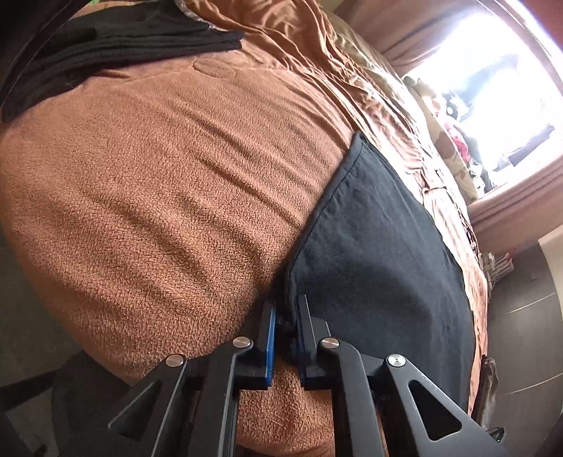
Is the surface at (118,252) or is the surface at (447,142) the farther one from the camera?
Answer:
surface at (447,142)
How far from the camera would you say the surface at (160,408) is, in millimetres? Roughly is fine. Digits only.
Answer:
41
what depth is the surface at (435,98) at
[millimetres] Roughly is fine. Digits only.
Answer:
1006
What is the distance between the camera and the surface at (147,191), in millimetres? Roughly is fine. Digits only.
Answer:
98
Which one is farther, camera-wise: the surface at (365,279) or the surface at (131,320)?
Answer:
surface at (365,279)
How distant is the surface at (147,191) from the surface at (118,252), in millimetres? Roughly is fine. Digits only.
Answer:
38
